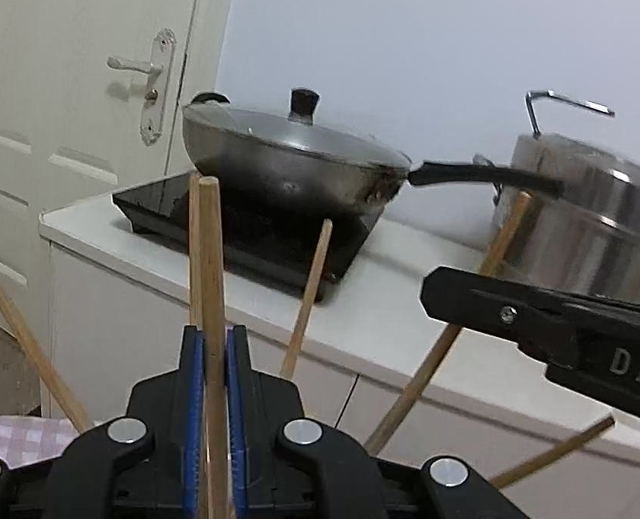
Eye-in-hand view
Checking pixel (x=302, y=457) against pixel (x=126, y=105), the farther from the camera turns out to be pixel (x=126, y=105).
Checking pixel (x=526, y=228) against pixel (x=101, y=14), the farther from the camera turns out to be pixel (x=101, y=14).
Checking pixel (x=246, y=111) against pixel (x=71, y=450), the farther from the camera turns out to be pixel (x=246, y=111).
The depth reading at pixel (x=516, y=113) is 0.764 meters.
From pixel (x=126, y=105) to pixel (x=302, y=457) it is 1.042 meters.
